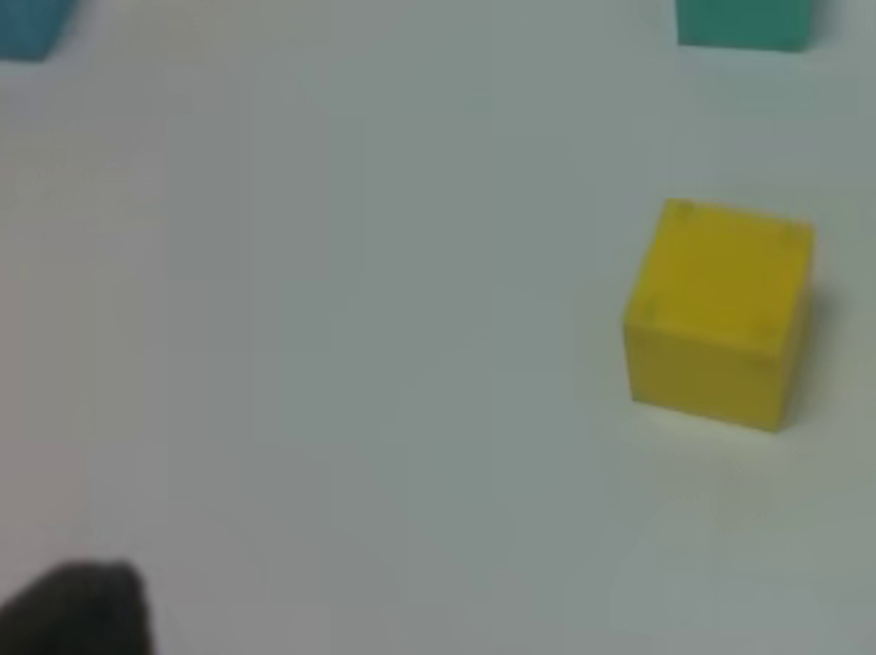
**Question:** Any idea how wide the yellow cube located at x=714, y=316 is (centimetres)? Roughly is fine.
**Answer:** 4

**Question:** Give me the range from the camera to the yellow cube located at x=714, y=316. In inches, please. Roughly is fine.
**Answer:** 15

